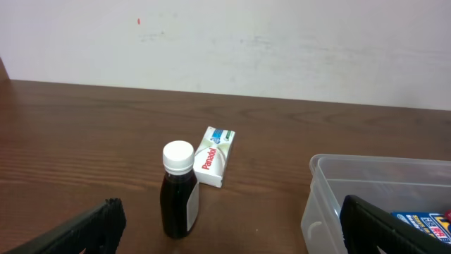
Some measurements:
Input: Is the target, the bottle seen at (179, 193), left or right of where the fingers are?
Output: Left.
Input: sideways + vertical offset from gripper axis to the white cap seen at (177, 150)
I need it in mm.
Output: 47mm left and 44mm down.
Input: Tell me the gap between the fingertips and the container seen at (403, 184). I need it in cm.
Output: 27.2cm.
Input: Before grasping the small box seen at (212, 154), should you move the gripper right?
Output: No.
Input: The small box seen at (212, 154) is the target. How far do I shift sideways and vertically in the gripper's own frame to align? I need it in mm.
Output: 22mm left and 118mm down.
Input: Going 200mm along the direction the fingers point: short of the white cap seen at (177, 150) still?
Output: No.
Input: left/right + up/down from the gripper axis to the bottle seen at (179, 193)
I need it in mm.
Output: 46mm left and 85mm down.
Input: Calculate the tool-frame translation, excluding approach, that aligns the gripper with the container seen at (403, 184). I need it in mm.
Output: 208mm right and 105mm down.
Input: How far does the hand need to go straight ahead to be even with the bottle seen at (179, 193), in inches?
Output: 4.0in.
